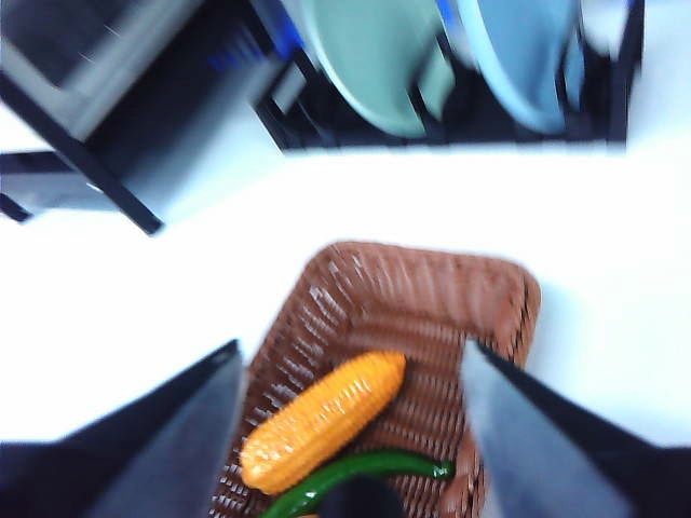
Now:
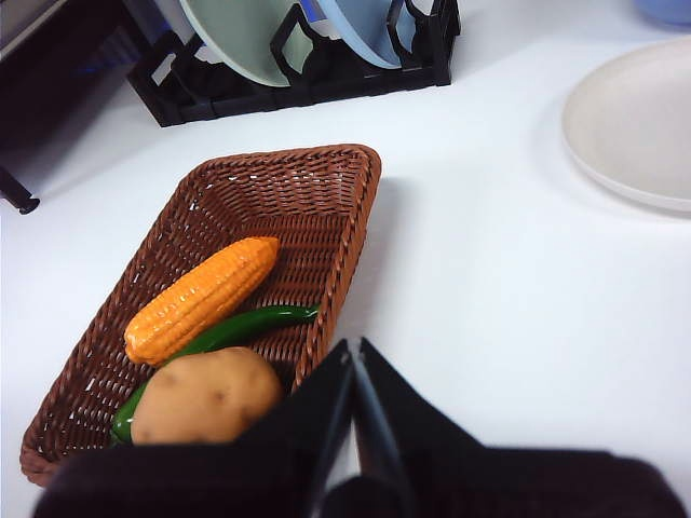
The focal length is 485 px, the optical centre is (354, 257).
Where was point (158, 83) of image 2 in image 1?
[282, 111]
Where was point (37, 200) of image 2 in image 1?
[160, 222]
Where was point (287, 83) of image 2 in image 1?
[421, 127]
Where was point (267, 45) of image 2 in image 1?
[400, 78]
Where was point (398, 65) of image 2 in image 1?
[560, 118]
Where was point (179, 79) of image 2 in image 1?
[304, 110]
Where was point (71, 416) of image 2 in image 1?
out of view
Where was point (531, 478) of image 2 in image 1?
on the gripper
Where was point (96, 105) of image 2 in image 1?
[218, 110]
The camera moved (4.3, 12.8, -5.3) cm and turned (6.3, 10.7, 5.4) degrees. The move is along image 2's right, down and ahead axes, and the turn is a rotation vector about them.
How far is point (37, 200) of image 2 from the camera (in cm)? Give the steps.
In image 1: (160, 222)
Lens distortion: small
Without the rotation = (160, 222) rotated by (-6.3, -10.7, -5.4) degrees = (45, 299)
Disparity in y = 299 - 200 = 99 px
Pixels from centre = 299 - 257 = 42 px
Depth = (focal length * move down - pixels from centre * move ahead) / disparity = (485 * 12.8 - 42 * (-5.3)) / 99 = (6208 - (-222.6)) / 99 = 6430.6 / 99 = 65.0 cm
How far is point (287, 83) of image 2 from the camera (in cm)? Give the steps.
In image 1: (421, 127)
Lens distortion: small
Without the rotation = (421, 127) rotated by (-6.3, -10.7, -5.4) degrees = (320, 182)
Disparity in y = 182 - 83 = 99 px
Pixels from centre = 182 - 257 = -75 px
Depth = (focal length * move down - pixels from centre * move ahead) / disparity = (485 * 12.8 - (-75) * (-5.3)) / 99 = (6208 - 397.5) / 99 = 5810.5 / 99 = 58.7 cm
